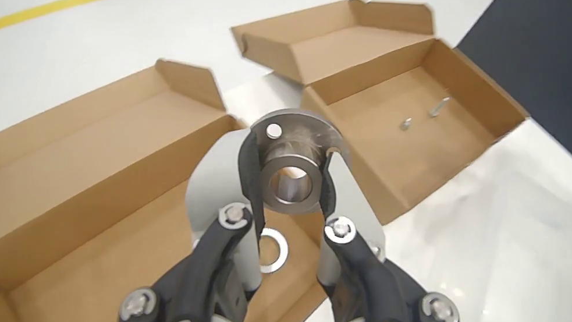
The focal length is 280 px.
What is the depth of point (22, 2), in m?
1.402
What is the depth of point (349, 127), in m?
0.447
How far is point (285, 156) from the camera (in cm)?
11.9
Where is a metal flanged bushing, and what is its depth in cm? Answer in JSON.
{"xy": [295, 140], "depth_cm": 12.6}
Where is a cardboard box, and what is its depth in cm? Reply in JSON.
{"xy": [373, 66], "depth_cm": 45.8}
